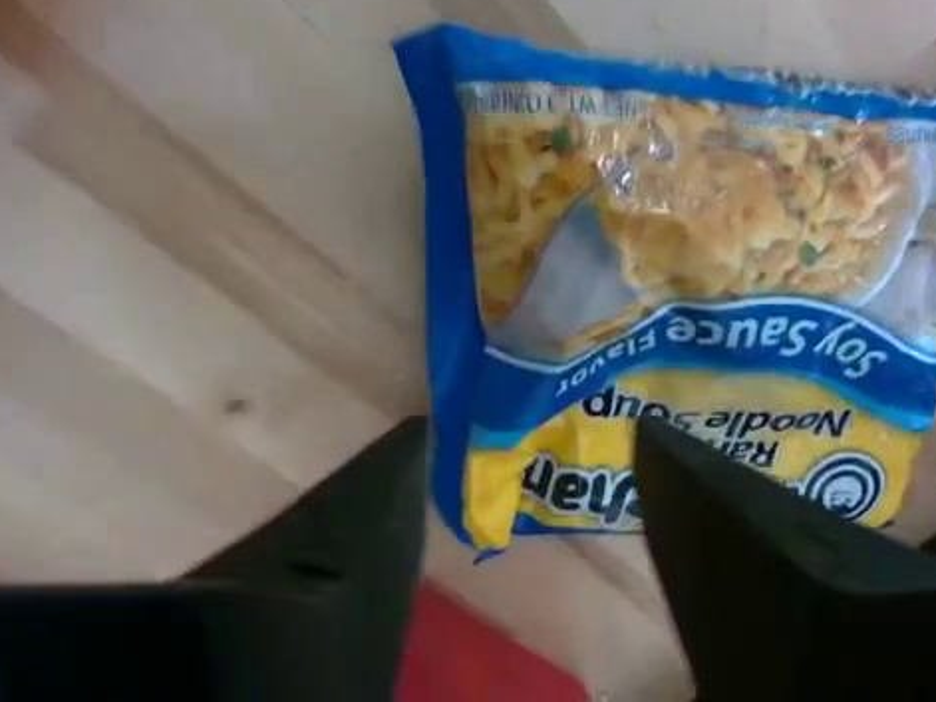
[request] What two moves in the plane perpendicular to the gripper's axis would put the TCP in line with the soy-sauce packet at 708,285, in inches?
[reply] Move the gripper 1.3 in to the right and 0.8 in up.
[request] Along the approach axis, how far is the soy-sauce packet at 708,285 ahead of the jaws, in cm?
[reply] 3.0 cm in the pointing direction.
